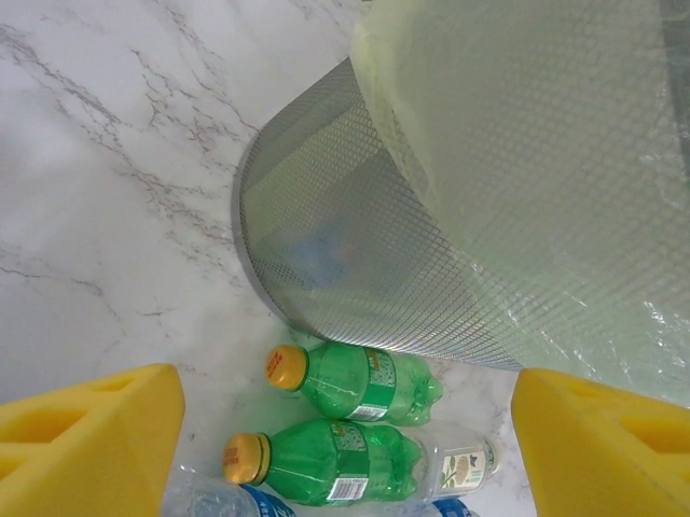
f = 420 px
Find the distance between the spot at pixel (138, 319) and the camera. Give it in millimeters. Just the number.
271
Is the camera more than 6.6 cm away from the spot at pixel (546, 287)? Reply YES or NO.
YES
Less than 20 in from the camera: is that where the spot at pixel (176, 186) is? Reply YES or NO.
YES
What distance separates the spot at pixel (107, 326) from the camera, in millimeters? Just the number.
259
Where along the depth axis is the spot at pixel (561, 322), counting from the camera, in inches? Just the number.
5.6
